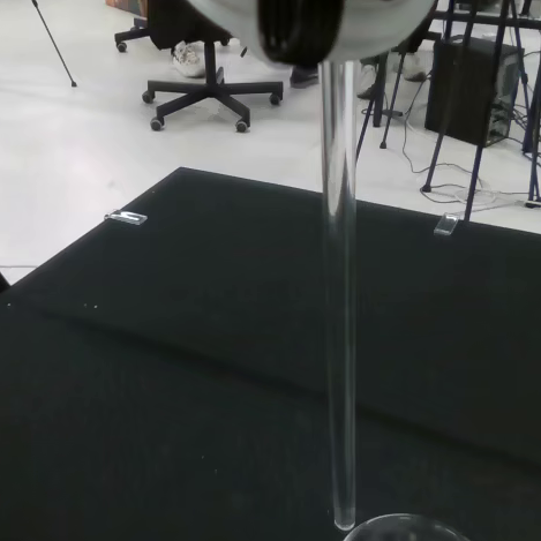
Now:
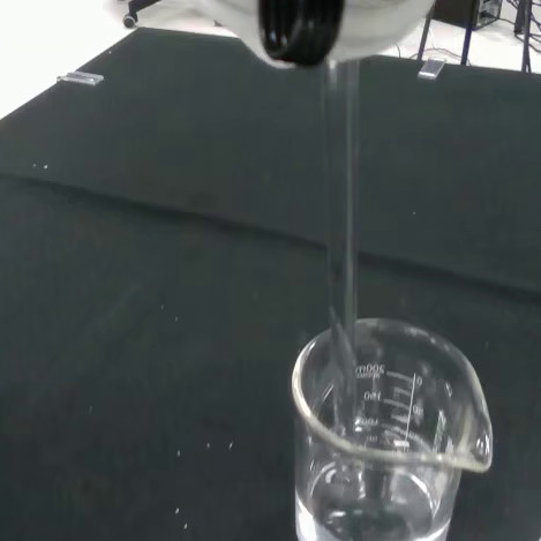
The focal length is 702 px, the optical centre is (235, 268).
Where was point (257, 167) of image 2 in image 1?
[288, 318]
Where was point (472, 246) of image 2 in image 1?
[485, 412]
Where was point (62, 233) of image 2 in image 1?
[111, 377]
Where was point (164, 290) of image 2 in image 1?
[203, 441]
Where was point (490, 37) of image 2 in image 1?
[499, 154]
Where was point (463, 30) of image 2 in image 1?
[474, 147]
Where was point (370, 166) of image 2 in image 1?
[391, 323]
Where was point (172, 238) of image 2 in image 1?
[210, 387]
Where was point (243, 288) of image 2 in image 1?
[276, 444]
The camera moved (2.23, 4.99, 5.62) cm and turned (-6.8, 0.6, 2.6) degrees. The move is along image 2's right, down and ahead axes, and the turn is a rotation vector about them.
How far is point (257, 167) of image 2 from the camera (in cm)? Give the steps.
Match in image 1: (288, 318)
Lens distortion: small
Without the rotation = (288, 318) rotated by (6.8, -0.6, -2.6) degrees = (281, 232)
Parallax in y = 232 - 167 = 65 px
Pixels from centre = 232 - 268 = -36 px
Depth = (focal length · move down - pixels from centre · move ahead) / parallax = (702 · 4.99 - (-36) · 5.62) / 65 = (3502.98 - (-202.32)) / 65 = 3705.3 / 65 = 57.0 cm
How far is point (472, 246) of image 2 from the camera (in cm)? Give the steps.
Match in image 1: (485, 412)
Lens distortion: small
Without the rotation = (485, 412) rotated by (6.8, -0.6, -2.6) degrees = (477, 315)
Parallax in y = 315 - 246 = 69 px
Pixels from centre = 315 - 268 = 47 px
Depth = (focal length · move down - pixels from centre · move ahead) / parallax = (702 · 4.99 - 47 · 5.62) / 69 = (3502.98 - 264.14) / 69 = 3238.84 / 69 = 46.9 cm
